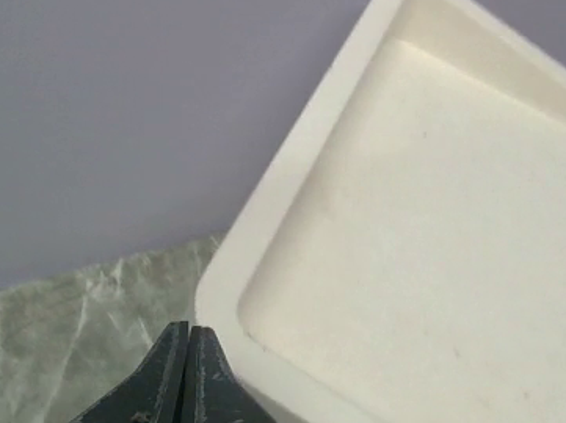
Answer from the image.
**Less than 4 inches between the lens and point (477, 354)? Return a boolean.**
False

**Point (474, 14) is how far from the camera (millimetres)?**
358 millimetres

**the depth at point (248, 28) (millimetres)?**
381 millimetres

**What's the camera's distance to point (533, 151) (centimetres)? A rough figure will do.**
35 centimetres

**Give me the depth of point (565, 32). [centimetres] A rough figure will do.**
56 centimetres

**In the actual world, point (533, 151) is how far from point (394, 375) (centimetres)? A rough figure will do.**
17 centimetres

